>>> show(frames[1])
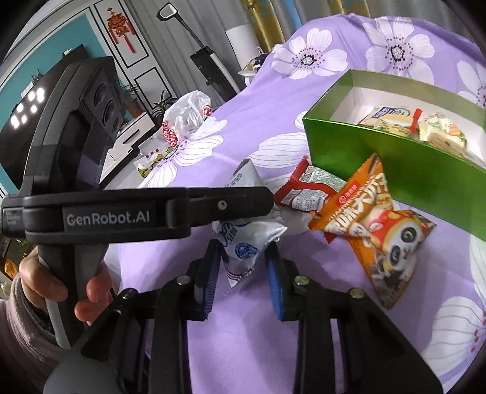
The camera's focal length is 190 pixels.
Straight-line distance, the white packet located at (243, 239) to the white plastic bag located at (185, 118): 28 inches.
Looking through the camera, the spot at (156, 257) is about 7 inches away.
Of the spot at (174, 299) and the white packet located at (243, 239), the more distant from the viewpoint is the white packet located at (243, 239).
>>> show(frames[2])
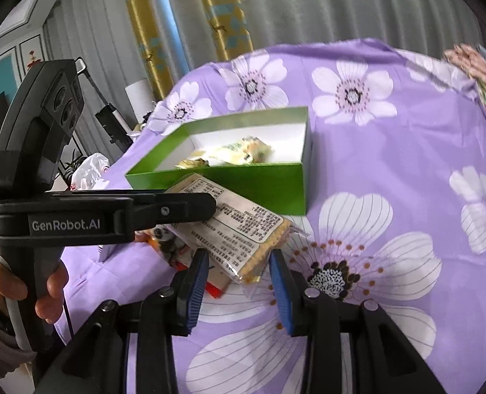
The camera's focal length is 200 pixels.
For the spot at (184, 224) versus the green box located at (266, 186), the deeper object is the green box located at (266, 186).
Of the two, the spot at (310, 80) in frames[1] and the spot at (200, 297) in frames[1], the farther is the spot at (310, 80) in frames[1].
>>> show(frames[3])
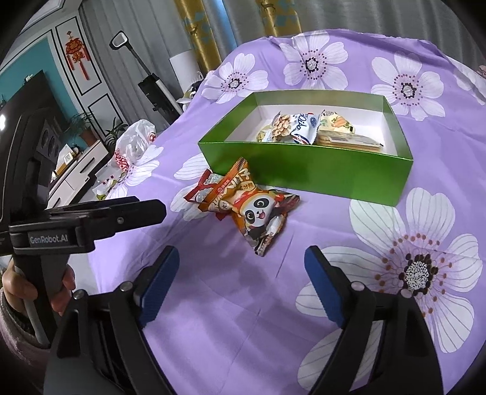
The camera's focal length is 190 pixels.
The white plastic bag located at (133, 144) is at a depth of 28 inches.
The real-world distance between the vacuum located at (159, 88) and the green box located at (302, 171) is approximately 54 inches.
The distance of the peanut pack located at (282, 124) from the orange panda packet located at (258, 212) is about 5 inches.
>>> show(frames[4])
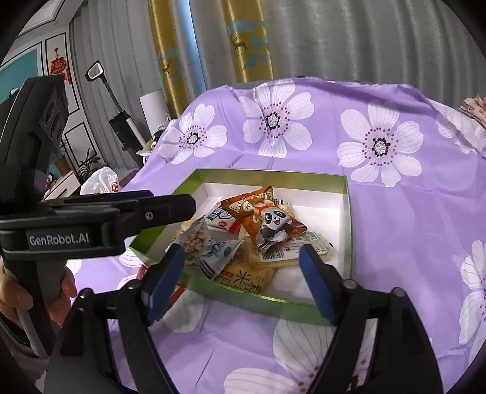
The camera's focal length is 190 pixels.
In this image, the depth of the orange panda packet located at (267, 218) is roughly 8 inches.
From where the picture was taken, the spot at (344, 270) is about 6 inches away.
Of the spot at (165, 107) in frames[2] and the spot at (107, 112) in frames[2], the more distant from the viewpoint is the spot at (107, 112) in frames[2].
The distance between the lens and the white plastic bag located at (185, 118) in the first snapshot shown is 27 inches.
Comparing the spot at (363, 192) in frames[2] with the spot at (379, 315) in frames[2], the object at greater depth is the spot at (363, 192) in frames[2].
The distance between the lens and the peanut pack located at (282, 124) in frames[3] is 9 inches.
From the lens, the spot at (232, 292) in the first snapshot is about 5 inches away.
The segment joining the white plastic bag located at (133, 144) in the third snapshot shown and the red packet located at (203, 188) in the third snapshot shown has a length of 26 inches.
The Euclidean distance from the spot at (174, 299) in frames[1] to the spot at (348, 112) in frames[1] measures 12 inches.
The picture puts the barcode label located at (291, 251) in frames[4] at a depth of 8 inches.
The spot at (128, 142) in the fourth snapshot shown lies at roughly 45 inches from the camera.
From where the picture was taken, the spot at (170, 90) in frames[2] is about 44 inches away.
